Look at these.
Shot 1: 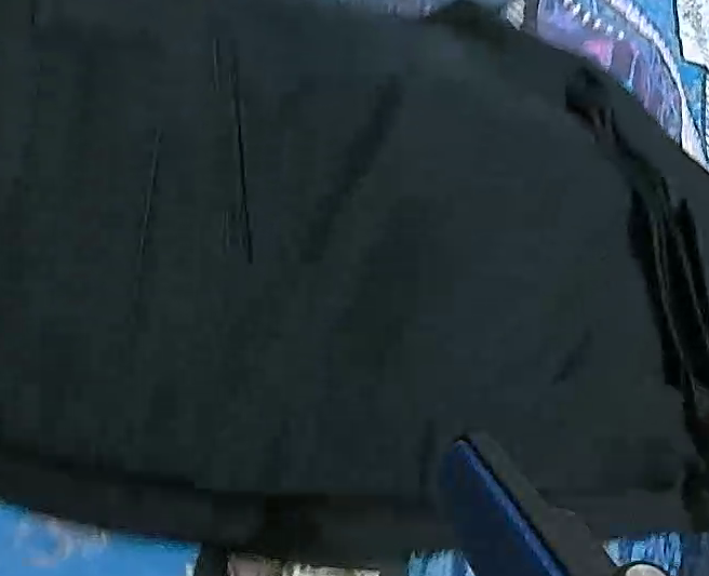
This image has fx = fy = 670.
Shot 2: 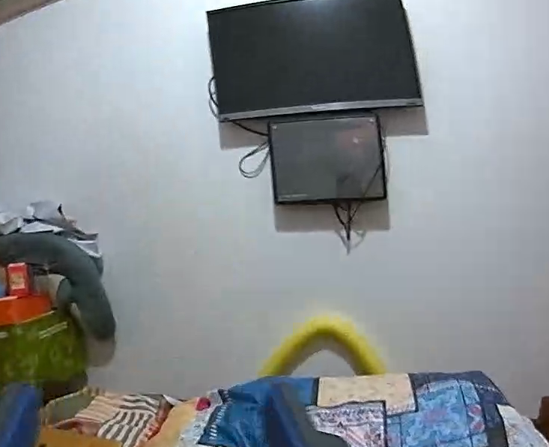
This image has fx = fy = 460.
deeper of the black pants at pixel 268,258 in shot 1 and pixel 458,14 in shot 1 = Pixel 458,14 in shot 1
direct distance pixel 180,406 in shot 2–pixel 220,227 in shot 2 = 81.7 centimeters
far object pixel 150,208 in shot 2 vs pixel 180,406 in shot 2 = Pixel 150,208 in shot 2
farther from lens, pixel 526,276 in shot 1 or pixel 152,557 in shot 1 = Pixel 526,276 in shot 1
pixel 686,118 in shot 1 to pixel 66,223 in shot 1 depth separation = 35.9 centimeters
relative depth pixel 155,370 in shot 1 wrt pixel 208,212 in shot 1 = -3.4 centimeters
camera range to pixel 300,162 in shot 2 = 161.1 centimeters
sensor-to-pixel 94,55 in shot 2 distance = 179.3 centimeters
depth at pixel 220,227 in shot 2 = 174.9 centimeters
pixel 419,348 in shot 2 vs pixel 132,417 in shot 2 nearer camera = Pixel 132,417 in shot 2
